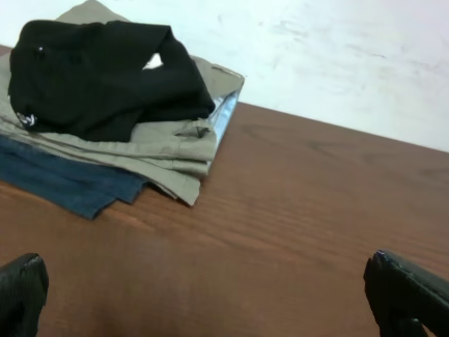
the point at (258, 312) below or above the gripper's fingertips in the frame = below
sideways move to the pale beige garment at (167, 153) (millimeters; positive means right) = -40
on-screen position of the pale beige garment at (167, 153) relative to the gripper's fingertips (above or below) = above
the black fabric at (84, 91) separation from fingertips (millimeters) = 284
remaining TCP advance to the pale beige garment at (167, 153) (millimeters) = 229
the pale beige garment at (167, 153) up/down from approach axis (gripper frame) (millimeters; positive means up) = -78
